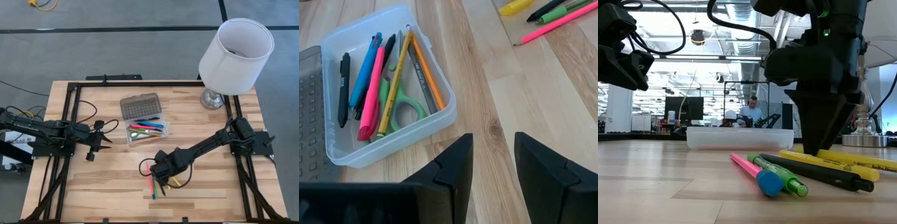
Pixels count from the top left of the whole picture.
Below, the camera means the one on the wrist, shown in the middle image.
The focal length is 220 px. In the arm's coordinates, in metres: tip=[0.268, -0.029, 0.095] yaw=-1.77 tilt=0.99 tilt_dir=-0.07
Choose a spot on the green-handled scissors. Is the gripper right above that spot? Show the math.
Green-handled scissors: at (397, 109)
Spot straight below the gripper: (509, 193)
Gap right in the picture ≈ -0.116 m
Gap up in the picture ≈ 0.092 m
Picture right, in the arm's axes = (cos(yaw), sin(yaw)) = (cos(-1.77), sin(-1.77)) = (-0.198, -0.980)
Picture up, in the arm's axes = (-sin(yaw), cos(yaw)) = (0.980, -0.198)
Move = gap right × picture right + gap up × picture up = -0.116 × (-0.198, -0.980) + 0.092 × (0.980, -0.198) = (0.113, 0.095) m
Goal = tip + move = (0.268, -0.029) + (0.113, 0.095) = (0.381, 0.066) m
Distance to move = √(0.113² + 0.095²) = 0.148 m
Lined up (within 0.02 m)? 0.148 ≥ 0.02, so no
